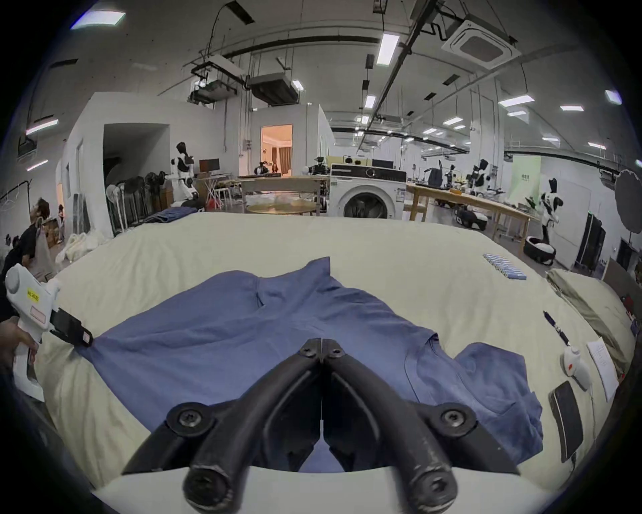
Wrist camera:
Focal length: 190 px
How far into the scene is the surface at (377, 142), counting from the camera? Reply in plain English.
698 centimeters or so.
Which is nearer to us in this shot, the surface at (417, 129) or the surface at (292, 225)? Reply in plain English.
The surface at (292, 225).
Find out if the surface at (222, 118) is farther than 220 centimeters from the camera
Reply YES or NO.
YES
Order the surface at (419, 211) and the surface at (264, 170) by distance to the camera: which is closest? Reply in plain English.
The surface at (419, 211) is nearer.
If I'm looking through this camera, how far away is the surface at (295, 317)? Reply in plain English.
Roughly 32 centimeters.
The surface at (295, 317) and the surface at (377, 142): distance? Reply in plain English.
Best guess: 868 centimeters.
